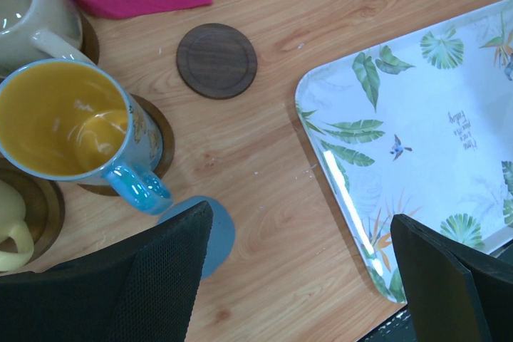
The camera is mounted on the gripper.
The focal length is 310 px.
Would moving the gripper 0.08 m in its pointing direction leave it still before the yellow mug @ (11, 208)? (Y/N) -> N
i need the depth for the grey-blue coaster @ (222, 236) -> Maybe 0.341 m.
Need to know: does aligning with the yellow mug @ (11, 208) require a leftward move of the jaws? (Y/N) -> Y
